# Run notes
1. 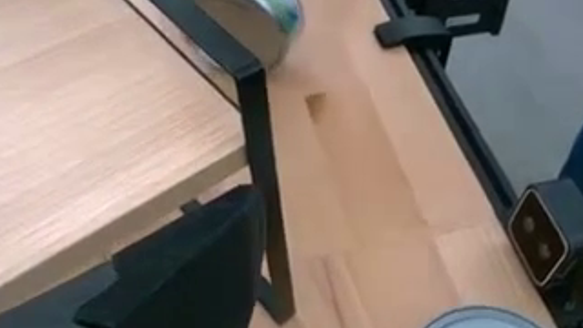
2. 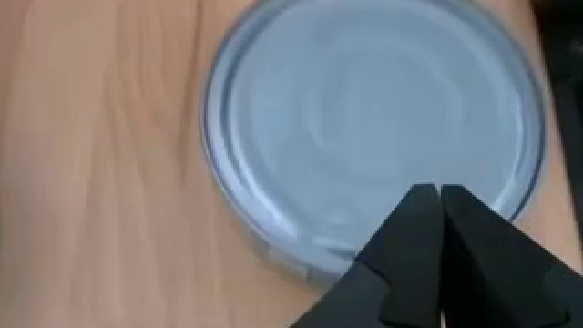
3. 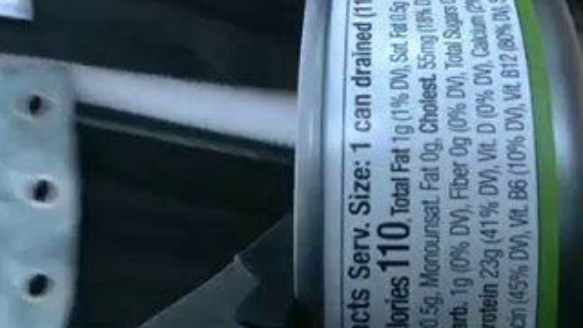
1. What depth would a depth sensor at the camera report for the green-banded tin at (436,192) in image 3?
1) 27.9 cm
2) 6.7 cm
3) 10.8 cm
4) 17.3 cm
2
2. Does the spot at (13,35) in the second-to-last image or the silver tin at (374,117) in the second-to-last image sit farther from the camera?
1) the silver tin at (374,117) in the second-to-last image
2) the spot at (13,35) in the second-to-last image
2
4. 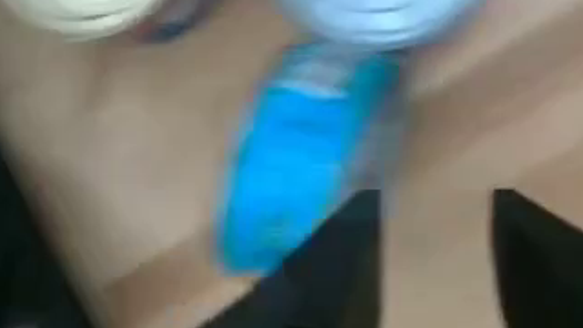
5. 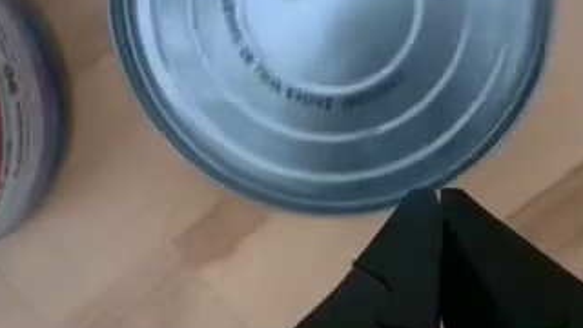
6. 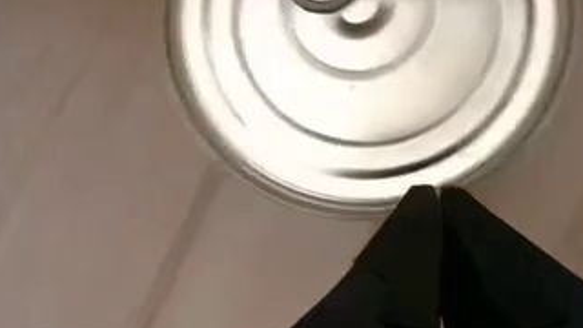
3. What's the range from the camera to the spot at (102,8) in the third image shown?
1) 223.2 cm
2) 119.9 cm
2
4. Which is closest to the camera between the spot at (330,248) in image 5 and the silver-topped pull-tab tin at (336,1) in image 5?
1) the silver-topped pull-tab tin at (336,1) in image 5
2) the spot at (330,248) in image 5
1
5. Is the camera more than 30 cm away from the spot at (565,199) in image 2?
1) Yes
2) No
2
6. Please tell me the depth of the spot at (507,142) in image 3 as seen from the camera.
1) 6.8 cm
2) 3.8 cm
1
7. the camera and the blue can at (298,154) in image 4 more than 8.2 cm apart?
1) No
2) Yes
2
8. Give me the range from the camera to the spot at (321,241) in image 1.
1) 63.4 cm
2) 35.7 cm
2
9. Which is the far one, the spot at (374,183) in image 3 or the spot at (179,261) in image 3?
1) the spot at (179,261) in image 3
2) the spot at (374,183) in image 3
1
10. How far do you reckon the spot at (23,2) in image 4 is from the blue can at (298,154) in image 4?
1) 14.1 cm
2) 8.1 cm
1
